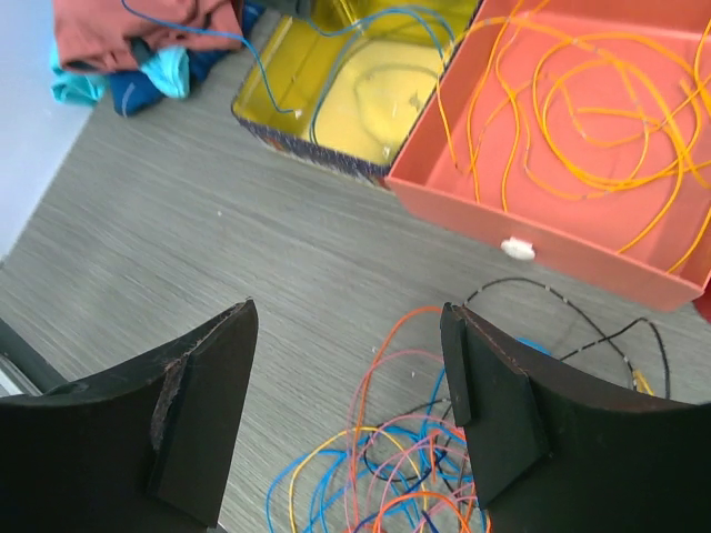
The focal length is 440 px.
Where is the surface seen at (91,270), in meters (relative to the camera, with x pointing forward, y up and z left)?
(0.458, -0.005, 0.282)

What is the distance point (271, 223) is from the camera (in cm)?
38.9

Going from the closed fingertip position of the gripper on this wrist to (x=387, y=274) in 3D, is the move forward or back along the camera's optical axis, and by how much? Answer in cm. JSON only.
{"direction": "forward", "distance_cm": 18.7}

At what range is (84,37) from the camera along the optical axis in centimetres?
43.7

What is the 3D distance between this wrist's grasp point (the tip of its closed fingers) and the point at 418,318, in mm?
176

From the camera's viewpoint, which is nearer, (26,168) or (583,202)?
(583,202)

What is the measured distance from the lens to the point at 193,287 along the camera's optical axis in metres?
0.402

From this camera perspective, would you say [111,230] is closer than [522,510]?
No

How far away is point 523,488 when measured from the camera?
3.30 inches

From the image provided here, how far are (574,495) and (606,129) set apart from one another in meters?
0.309

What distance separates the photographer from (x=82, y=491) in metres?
0.061

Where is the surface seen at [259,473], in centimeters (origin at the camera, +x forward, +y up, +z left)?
(33.0, -15.8, 7.5)

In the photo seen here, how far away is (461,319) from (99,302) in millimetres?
427

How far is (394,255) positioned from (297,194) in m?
0.111

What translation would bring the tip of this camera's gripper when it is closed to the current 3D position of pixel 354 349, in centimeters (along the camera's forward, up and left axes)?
(18.0, -4.5, -0.1)

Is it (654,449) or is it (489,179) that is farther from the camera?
(489,179)

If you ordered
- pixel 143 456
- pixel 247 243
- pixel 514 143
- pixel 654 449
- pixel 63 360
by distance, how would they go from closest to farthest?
pixel 654 449
pixel 143 456
pixel 514 143
pixel 247 243
pixel 63 360

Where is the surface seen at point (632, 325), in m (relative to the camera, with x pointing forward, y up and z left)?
(0.267, -0.037, -0.171)

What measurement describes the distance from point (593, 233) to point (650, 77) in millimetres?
123

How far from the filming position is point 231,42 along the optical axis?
451 mm

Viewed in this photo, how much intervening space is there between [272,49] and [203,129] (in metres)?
0.124

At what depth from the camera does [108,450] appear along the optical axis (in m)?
0.063

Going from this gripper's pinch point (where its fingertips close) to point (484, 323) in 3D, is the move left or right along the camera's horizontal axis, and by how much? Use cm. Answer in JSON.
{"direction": "right", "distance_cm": 3.9}

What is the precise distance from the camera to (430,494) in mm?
277

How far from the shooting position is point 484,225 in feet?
0.911

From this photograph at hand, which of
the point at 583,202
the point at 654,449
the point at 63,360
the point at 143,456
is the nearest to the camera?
the point at 654,449

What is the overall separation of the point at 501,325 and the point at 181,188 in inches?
13.24
